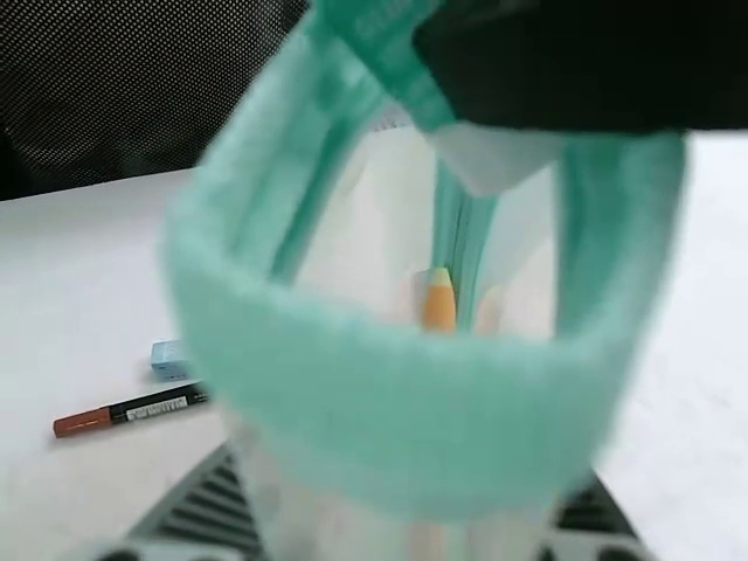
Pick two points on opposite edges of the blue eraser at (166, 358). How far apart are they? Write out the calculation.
True span ~ 2.3 cm
Opposite edges: (161, 342), (174, 382)
Span in pixels = sqrt((174 - 161)**2 + (382 - 342)**2) = 42 px
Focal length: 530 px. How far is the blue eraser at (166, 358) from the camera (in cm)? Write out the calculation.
Depth = focal length * true span / span in pixels = 530 * 2.3 / 42 = 29.0 cm
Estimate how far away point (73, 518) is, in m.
0.231
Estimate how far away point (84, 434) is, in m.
0.262
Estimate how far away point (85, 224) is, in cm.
39.3
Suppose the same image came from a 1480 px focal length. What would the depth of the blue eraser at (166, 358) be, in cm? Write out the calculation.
Depth = focal length * true span / span in pixels = 1480 * 2.3 / 42 = 81.0 cm
